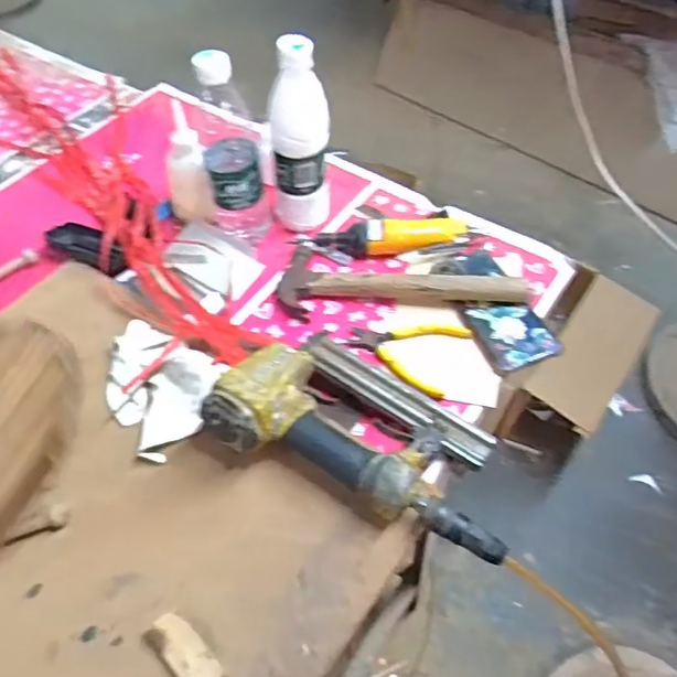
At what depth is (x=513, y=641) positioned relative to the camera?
103.6 cm

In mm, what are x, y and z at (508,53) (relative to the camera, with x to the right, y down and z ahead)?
(440, -737, 1632)

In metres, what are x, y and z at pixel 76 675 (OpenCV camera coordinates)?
(-0.197, 0.253, 0.475)

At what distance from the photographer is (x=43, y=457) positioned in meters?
0.170

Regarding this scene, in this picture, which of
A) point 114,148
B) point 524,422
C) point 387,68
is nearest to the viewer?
point 114,148

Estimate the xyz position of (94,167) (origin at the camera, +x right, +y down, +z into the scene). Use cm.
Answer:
(-32.5, -22.8, 83.9)

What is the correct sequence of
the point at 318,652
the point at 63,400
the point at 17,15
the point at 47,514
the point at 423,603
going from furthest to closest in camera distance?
the point at 17,15 > the point at 423,603 > the point at 47,514 > the point at 318,652 > the point at 63,400

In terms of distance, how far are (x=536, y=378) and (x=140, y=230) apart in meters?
0.820

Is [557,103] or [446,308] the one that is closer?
[446,308]

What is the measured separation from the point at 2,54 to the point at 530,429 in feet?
3.824

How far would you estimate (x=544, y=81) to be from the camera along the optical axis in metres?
1.558

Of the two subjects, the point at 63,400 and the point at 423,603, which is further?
the point at 423,603

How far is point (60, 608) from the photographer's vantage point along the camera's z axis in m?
0.505

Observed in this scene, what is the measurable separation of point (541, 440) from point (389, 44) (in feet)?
4.200

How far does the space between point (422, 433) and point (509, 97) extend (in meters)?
1.326

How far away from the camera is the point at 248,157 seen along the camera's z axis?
2.233 ft

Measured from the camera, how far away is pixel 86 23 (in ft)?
7.116

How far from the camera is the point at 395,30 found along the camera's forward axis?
6.174ft

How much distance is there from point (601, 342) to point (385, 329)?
24.48 inches

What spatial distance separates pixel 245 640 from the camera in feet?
1.599

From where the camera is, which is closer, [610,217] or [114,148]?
[114,148]

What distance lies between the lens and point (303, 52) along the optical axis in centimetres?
60.8

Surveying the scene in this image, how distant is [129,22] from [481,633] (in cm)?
214.6
